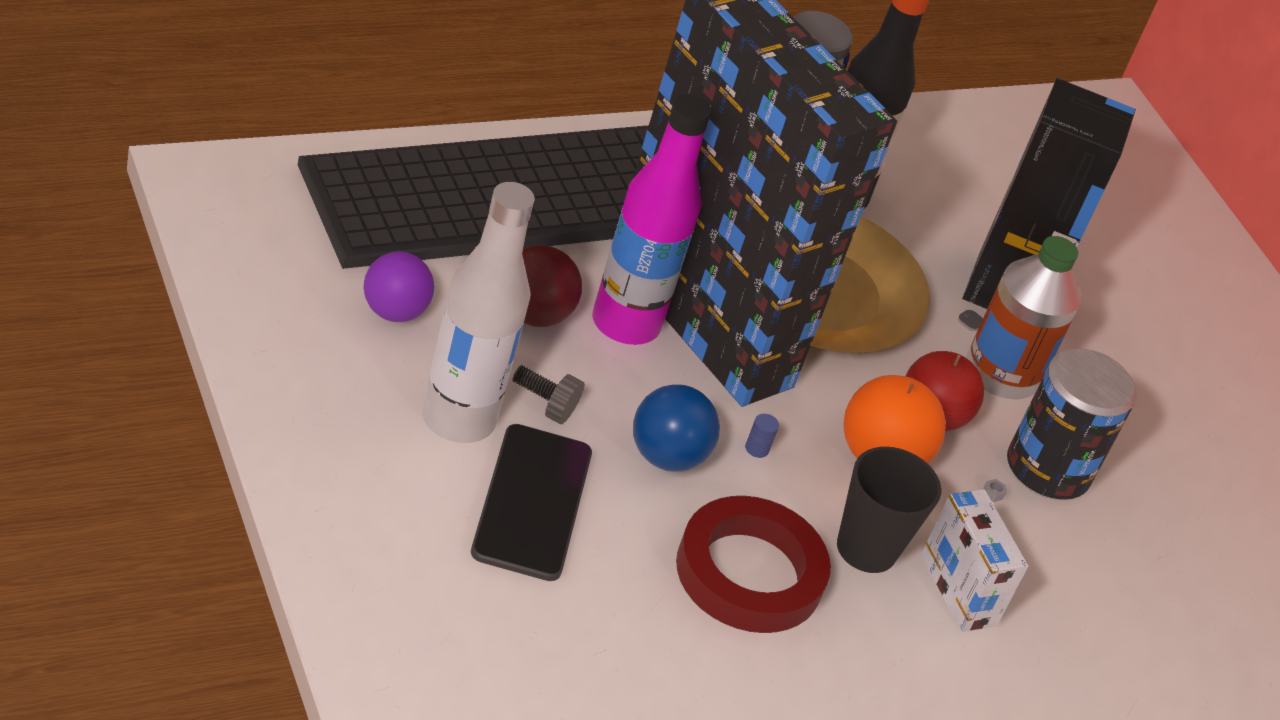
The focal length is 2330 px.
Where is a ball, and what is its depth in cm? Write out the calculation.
Pixel: (676, 428)
Endpoints: (676, 384), (676, 471)
Size in pixels = 471 - 384 = 87 px
Physical size ~ 6.7 cm
Distance = focal length * physical size / size in pixels = 2330 * 6.7 / 87 = 179.4 cm
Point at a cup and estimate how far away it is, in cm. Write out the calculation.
Pixel: (885, 507)
Endpoints: (845, 559), (914, 455)
Size in pixels = sqrt((914 - 845)**2 + (559 - 455)**2) = 125 px
Physical size ~ 9.7 cm
Distance = focal length * physical size / size in pixels = 2330 * 9.7 / 125 = 180.8 cm
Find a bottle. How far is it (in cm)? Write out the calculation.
Pixel: (1027, 320)
Endpoints: (992, 298), (1065, 334)
Size in pixels = sqrt((1065 - 992)**2 + (334 - 298)**2) = 81 px
Physical size ~ 6.7 cm
Distance = focal length * physical size / size in pixels = 2330 * 6.7 / 81 = 192.7 cm
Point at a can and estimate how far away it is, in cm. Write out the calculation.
Pixel: (1071, 424)
Endpoints: (1037, 493), (1106, 355)
Size in pixels = sqrt((1106 - 1037)**2 + (493 - 355)**2) = 154 px
Physical size ~ 12.7 cm
Distance = focal length * physical size / size in pixels = 2330 * 12.7 / 154 = 192.1 cm
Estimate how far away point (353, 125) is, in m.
3.364
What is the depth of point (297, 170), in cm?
199.0
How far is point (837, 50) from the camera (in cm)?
203.4
